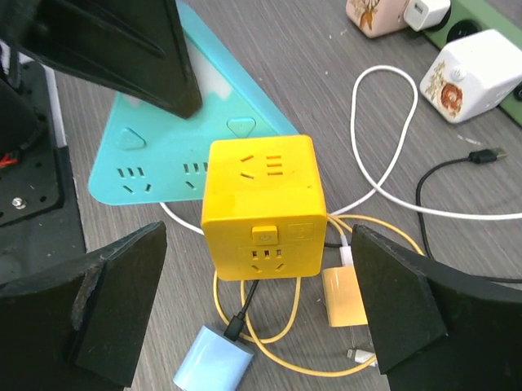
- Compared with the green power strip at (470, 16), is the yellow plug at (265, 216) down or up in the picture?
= down
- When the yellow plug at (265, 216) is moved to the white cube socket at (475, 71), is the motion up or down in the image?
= up
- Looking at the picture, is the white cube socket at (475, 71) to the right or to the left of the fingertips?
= right
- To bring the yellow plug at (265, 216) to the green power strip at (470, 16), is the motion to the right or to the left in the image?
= right
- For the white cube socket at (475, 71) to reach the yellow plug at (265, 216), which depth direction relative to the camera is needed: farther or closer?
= closer
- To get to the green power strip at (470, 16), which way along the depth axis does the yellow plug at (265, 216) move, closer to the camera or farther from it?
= farther
